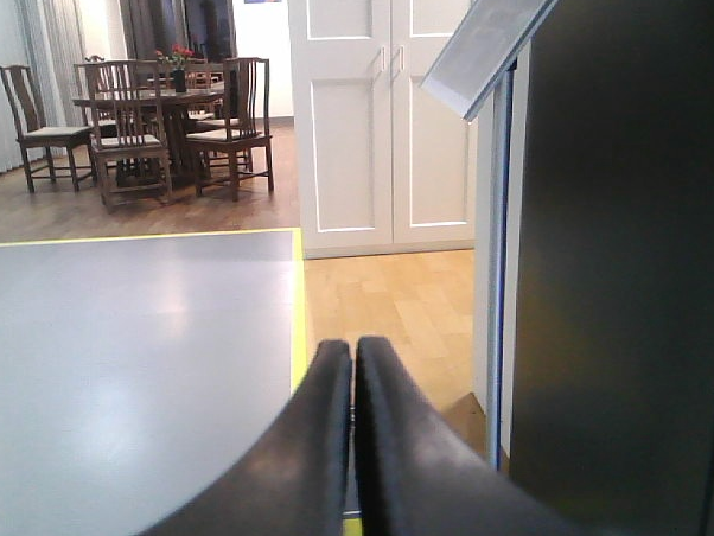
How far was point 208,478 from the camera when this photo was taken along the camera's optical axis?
5.011 feet

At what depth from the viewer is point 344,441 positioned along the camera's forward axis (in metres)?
0.087

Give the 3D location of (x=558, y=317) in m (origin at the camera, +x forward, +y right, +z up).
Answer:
(1.012, 0.343, -0.084)

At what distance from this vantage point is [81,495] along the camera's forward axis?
1.497 m

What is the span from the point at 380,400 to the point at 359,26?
254.1 centimetres

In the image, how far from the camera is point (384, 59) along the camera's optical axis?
2467 millimetres

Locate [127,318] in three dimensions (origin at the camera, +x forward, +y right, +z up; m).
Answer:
(2.338, -0.911, -0.200)

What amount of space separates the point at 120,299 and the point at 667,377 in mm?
2256

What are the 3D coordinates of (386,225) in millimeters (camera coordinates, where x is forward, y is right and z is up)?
(2710, 134, 193)

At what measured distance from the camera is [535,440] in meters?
1.179

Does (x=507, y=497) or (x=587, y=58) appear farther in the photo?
(x=587, y=58)

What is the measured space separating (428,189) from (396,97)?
438 millimetres

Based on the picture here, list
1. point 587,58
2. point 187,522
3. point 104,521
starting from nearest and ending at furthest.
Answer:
point 187,522 < point 587,58 < point 104,521

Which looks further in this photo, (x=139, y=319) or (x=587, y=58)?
(x=139, y=319)

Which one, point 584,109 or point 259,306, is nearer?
point 584,109

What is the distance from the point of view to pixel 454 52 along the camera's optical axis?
0.775 meters

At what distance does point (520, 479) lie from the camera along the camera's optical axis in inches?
50.71

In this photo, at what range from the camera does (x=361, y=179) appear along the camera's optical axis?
8.671 feet

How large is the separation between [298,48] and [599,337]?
195.2 cm

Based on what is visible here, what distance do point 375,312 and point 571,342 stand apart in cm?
126.1

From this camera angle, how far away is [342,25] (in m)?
2.407

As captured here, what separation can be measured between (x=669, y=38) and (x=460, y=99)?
248mm

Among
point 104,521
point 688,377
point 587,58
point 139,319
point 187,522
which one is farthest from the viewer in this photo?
point 139,319
